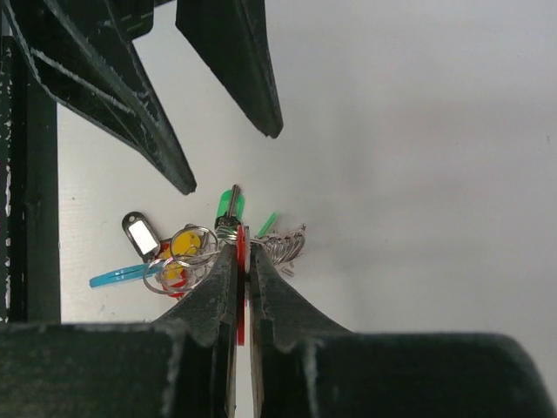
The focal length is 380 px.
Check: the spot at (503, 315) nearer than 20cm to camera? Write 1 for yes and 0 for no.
0
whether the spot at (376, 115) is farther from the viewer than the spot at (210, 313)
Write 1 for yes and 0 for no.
1
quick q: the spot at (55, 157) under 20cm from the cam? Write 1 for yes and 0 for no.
0
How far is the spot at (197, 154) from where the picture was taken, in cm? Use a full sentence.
Relative to the camera, the spot at (197, 154) sits at a depth of 35.7cm.
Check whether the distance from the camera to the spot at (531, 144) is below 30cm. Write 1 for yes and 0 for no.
0
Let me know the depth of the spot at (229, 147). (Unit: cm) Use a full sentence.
The distance between the lens and the spot at (229, 147) is 36.5cm.
